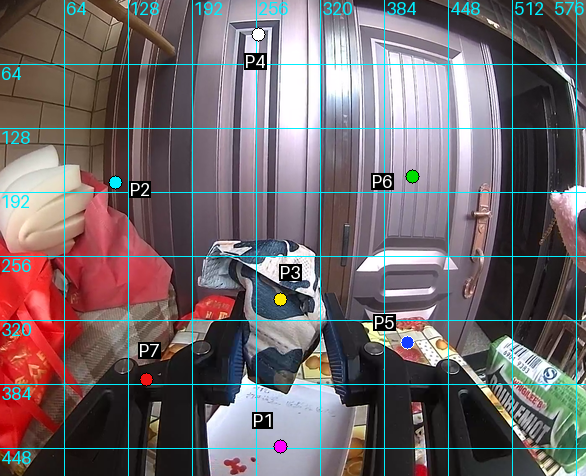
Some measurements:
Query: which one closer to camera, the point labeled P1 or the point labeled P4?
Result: Closer: the point labeled P1
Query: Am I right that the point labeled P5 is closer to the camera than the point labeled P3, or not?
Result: no
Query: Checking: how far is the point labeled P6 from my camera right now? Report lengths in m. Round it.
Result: I'd estimate 0.94 meters.
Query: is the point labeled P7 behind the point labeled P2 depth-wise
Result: no
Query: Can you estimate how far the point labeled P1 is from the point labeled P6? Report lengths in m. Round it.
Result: Estimated: 0.99 meters.
